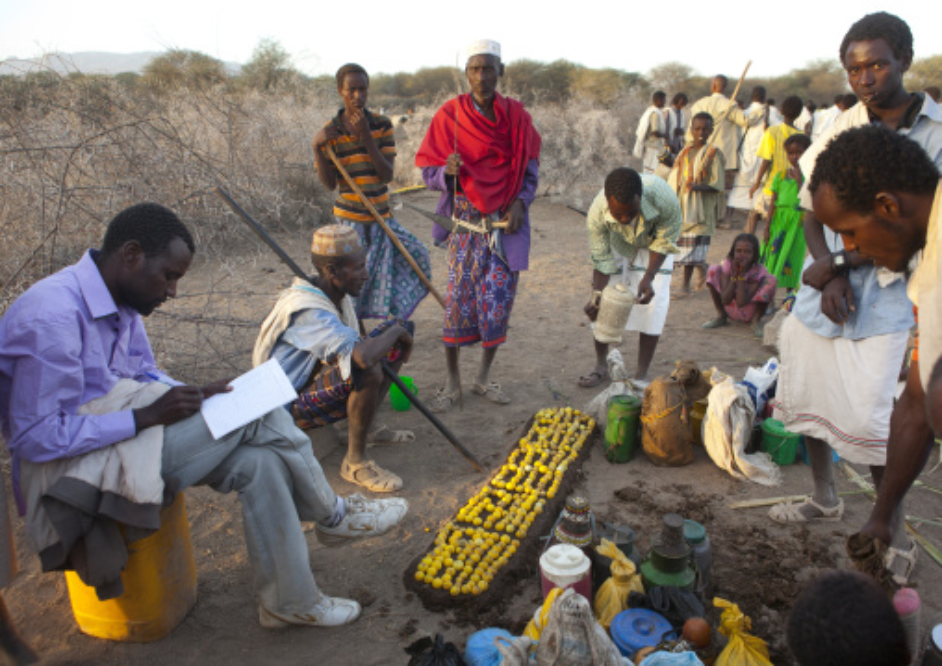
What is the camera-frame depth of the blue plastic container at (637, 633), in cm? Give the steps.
Opposite edges: (614, 642), (665, 617)
Physical size parallel to the image plane ~ 20.3 cm
Size in the image = sqrt((665 - 614)**2 + (642 - 617)**2) = 57 px
Focal length ~ 650 px
Distance from the camera = focal length * physical size / size in the image = 650 * 20.3 / 57 = 231.5 cm
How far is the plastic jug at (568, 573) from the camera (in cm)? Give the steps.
Opposite edges: (543, 552), (590, 602)
Physical size parallel to the image plane ~ 26.6 cm
Size in the image = sqrt((590 - 543)**2 + (602 - 552)**2) = 69 px
Distance from the camera = focal length * physical size / size in the image = 650 * 26.6 / 69 = 250.6 cm
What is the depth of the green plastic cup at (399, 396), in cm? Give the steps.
Opposite edges: (402, 374), (402, 412)
Physical size parallel to the image plane ~ 27.5 cm
Size in the image = 412 - 374 = 38 px
Distance from the camera = focal length * physical size / size in the image = 650 * 27.5 / 38 = 470.4 cm
